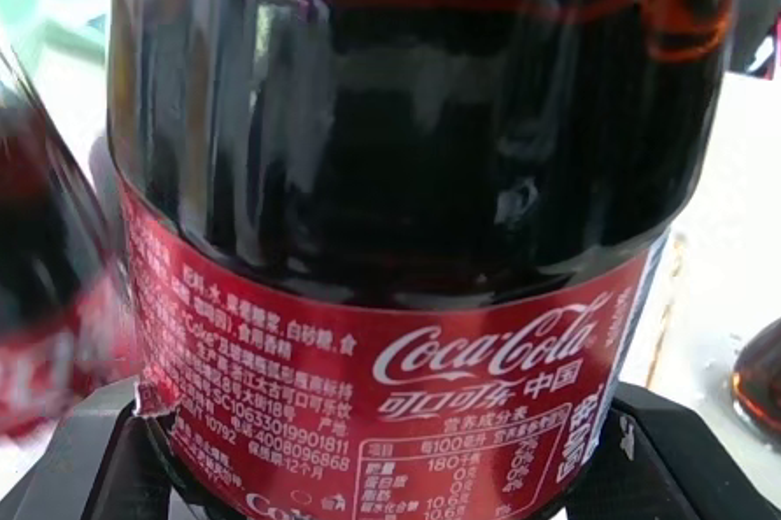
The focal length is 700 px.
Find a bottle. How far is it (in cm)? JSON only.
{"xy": [377, 333], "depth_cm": 5.4}
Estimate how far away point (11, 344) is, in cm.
12.6
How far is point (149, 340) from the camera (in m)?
0.071
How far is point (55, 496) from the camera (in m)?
0.069
